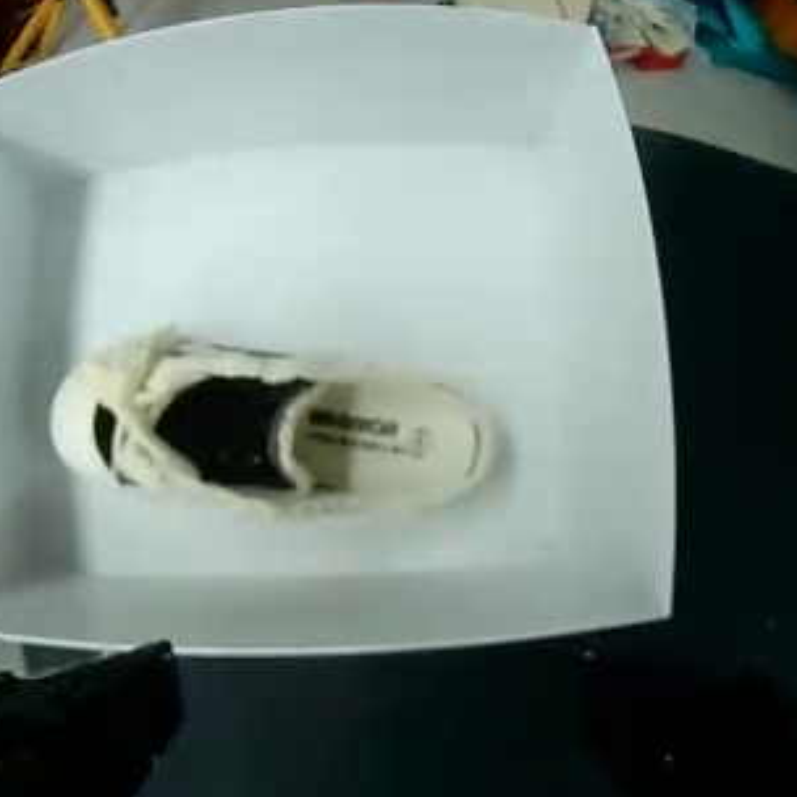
Prompt: To place the shoe at (x=268, y=433) at the white box at (x=402, y=184), which direction across the image would it travel, left or right? Format: JSON
Response: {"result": "right"}

Prompt: As seen in the frame, should the white box at (x=402, y=184) be carried up or down to reach the shoe at (x=268, y=433)? Format: JSON
Response: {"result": "down"}

Prompt: In the robot's view, is the shoe at (x=268, y=433) wider than 10cm? Format: JSON
Response: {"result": false}

